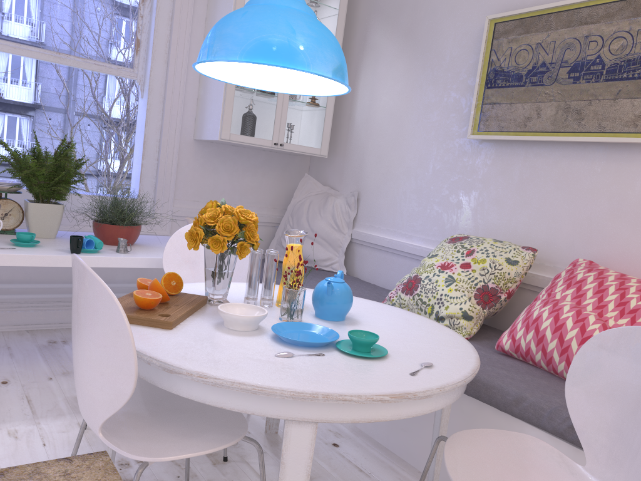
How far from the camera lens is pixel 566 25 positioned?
98.5 inches

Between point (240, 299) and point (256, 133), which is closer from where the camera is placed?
point (240, 299)

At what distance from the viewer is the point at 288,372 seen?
1.30 metres

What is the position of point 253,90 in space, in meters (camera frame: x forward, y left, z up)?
(3.43, 0.41, 0.93)

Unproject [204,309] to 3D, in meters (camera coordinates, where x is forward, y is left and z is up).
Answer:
(1.77, 0.37, -0.22)

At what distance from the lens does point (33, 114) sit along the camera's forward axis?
6.06m

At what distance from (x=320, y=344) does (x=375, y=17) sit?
9.24 feet

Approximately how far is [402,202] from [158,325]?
2160 mm

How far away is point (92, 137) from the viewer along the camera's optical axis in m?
6.44

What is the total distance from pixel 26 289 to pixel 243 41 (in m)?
2.30

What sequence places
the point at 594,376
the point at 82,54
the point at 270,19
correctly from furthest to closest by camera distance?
the point at 82,54, the point at 270,19, the point at 594,376

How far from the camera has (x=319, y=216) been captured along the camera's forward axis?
12.5 feet

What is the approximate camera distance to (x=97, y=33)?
337 cm

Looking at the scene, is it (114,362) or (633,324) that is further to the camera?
(633,324)

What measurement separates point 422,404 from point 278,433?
1.18m

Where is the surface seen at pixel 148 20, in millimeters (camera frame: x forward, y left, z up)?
(3511, 1091, 1388)

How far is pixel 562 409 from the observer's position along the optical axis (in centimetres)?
172

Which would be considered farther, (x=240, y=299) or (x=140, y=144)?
(x=140, y=144)

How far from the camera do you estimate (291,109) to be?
3607mm

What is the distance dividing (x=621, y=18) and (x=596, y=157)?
0.57 metres

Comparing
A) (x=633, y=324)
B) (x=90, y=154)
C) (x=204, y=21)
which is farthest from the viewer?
(x=90, y=154)

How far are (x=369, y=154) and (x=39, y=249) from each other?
6.82 feet

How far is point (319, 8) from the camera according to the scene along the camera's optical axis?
3.60 m
